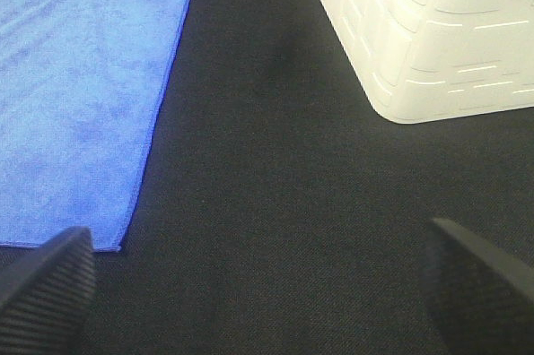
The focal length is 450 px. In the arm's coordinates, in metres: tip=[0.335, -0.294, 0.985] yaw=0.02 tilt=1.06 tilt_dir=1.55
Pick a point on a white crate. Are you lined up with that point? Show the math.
White crate: pixel (433, 47)
Where the gripper would land, going straight down: below the image
Gap right in the image: about 0.151 m
Gap up in the image: about 0.223 m
Image right, in the arm's axes = (cos(yaw), sin(yaw)) = (cos(0.02), sin(0.02)) = (1.000, 0.020)
Image up, in the arm's axes = (-sin(yaw), cos(yaw)) = (-0.020, 1.000)
Move = gap right * image right + gap up * image up = 0.151 * (1.000, 0.020) + 0.223 * (-0.020, 1.000) = (0.147, 0.226) m
New position = tip + move = (0.335, -0.294) + (0.147, 0.226) = (0.482, -0.068) m
Length of the move = sqrt(0.147^2 + 0.226^2) = 0.270 m
Lined up (within 0.02 m)? 0.270 >= 0.02, so no
